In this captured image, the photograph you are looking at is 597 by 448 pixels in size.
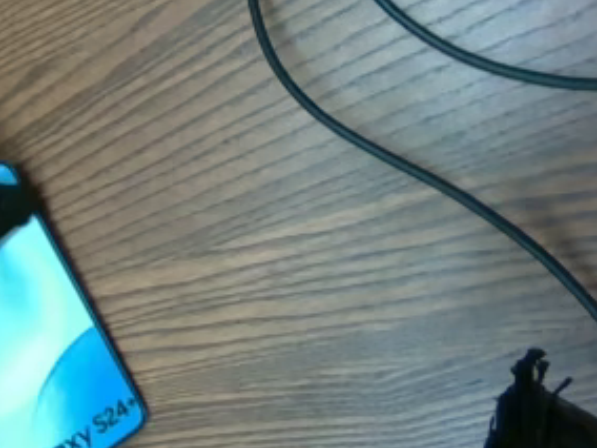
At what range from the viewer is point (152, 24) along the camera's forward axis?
1.057 ft

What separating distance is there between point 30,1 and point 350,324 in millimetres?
232

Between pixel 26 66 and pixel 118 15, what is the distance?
6.3 cm

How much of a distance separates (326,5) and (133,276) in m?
0.164

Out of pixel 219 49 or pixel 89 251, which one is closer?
pixel 219 49

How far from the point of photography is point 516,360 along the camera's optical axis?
30.4 cm

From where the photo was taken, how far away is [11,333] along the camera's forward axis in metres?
0.339

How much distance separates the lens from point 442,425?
31.8 centimetres

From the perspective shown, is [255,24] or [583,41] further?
[255,24]

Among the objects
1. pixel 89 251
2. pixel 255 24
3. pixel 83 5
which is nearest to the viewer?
pixel 255 24

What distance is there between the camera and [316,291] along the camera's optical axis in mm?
323

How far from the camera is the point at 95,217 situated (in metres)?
0.348

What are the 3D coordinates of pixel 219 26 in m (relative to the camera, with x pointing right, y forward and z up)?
(-0.037, 0.314, 0.093)

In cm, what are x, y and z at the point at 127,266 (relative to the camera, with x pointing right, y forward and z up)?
(-8.9, 34.7, -2.2)

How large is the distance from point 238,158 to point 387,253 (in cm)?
7.9

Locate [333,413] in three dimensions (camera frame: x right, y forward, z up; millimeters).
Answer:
(14, 330, -86)

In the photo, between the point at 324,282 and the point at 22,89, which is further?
the point at 22,89

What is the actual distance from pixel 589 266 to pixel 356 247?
0.089 m

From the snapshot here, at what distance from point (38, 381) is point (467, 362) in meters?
0.207

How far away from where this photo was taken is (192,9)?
31.6 cm

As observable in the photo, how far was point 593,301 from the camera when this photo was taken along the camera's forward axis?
0.289 m

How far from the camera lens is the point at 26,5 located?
34.0 cm

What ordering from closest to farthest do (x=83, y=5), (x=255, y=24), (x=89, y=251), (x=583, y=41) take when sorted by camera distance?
(x=583, y=41)
(x=255, y=24)
(x=83, y=5)
(x=89, y=251)
